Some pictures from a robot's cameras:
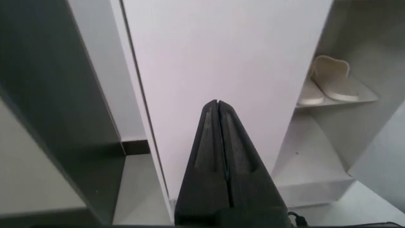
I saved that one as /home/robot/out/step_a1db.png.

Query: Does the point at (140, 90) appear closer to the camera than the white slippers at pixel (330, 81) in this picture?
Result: yep
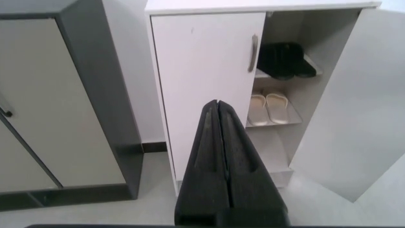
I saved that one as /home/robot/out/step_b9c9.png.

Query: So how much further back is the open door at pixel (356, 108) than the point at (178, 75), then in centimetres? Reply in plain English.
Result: Compared with the point at (178, 75), the open door at pixel (356, 108) is farther from the lens by 8.0 cm.
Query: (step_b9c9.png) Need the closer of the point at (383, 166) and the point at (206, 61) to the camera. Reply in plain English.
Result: Comparing the point at (383, 166) and the point at (206, 61), the smaller distance from the camera belongs to the point at (206, 61).
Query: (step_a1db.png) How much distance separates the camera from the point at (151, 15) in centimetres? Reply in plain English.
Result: The depth of the point at (151, 15) is 23.1 cm.
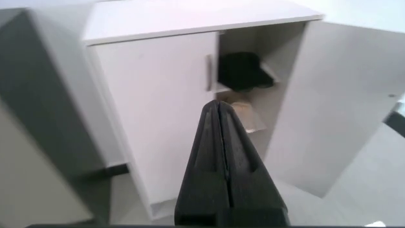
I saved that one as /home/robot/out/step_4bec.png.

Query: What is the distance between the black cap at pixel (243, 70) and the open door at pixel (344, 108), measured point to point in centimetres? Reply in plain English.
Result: Straight-line distance, the black cap at pixel (243, 70) to the open door at pixel (344, 108): 28.8 cm.
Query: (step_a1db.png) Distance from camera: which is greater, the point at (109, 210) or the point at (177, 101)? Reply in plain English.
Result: Comparing the point at (177, 101) and the point at (109, 210), the more distant object is the point at (109, 210).
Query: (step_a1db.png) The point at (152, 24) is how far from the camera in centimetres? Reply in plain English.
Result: Looking through the camera, the point at (152, 24) is about 23.7 cm away.
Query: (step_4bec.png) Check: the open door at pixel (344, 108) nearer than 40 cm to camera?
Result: nope
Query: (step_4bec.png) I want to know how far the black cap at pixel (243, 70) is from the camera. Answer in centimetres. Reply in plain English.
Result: Measured from the camera, the black cap at pixel (243, 70) is 65.3 cm away.
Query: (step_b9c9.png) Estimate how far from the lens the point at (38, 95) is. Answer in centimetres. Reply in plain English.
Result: The estimated depth of the point at (38, 95) from the camera is 52.2 cm.
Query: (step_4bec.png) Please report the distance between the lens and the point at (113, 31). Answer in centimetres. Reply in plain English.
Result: In camera coordinates, the point at (113, 31) has a depth of 38.7 cm.
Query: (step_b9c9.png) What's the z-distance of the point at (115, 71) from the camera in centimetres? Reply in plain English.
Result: From the look of it, the point at (115, 71) is 73.0 cm from the camera.
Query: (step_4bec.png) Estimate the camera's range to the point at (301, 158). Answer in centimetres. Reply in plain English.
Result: The picture puts the point at (301, 158) at a depth of 72.7 cm.
